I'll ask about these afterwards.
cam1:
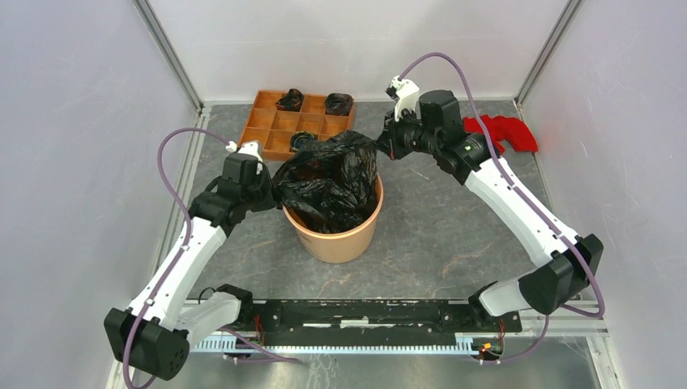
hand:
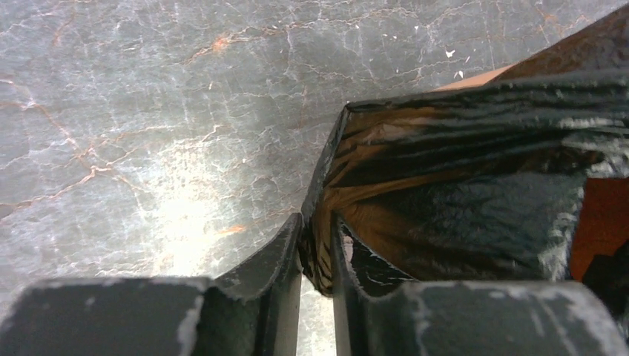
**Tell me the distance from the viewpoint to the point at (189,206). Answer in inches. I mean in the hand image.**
11.4 inches

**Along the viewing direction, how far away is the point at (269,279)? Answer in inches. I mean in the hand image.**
3.0 inches

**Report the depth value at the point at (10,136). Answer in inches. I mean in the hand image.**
9.9 inches

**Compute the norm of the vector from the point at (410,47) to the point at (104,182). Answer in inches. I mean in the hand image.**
12.3 inches

